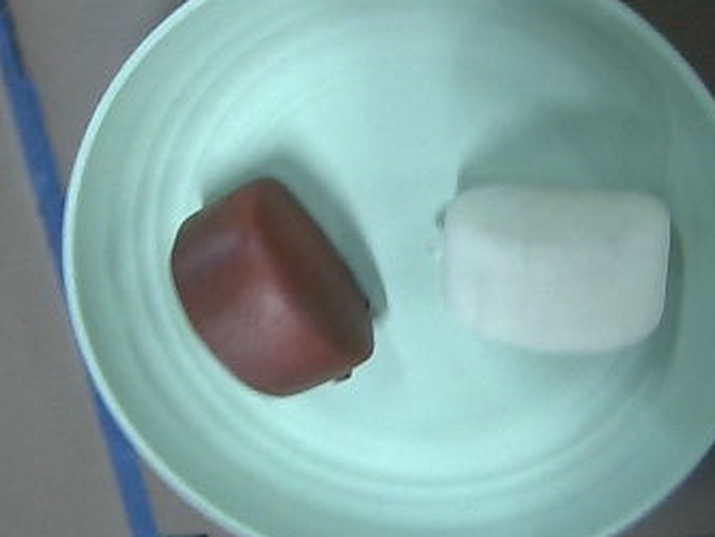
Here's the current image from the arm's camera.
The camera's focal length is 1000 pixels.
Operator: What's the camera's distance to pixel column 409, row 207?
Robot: It's about 295 mm away.
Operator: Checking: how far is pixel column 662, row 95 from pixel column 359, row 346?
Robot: 110 mm or so.
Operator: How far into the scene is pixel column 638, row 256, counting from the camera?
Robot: Its depth is about 262 mm.
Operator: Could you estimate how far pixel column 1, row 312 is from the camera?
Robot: 337 mm, roughly.
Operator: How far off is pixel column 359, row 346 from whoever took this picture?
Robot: Close to 291 mm.
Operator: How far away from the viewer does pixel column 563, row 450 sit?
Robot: It's roughly 316 mm from the lens.
